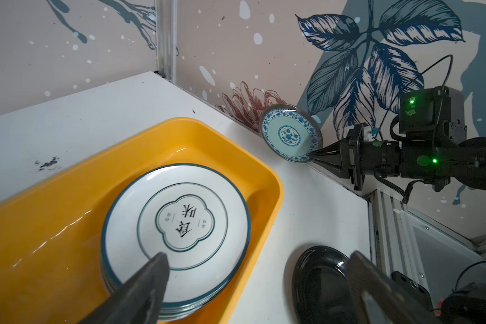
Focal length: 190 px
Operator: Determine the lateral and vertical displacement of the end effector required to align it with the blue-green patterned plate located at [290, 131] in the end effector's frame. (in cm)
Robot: 7.7 cm to the right / 6.4 cm down
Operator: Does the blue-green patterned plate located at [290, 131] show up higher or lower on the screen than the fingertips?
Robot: higher
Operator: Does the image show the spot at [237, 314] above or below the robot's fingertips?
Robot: below
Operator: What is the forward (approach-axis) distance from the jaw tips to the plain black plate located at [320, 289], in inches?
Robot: about 4.4 in
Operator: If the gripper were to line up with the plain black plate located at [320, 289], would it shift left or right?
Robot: right
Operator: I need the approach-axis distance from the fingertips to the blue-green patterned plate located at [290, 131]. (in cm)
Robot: about 34.4 cm
